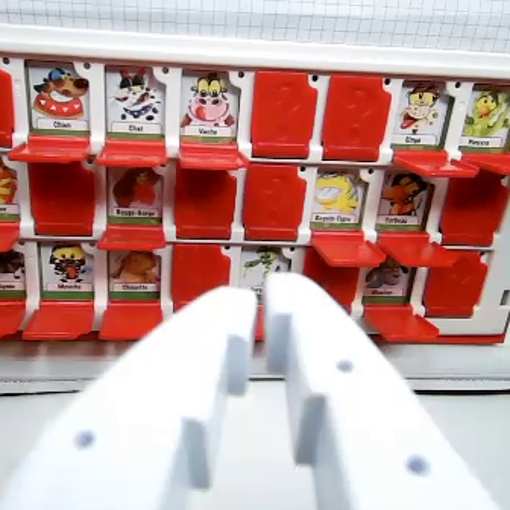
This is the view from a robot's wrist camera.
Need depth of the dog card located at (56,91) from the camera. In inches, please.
8.7 in
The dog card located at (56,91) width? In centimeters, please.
2.4 cm
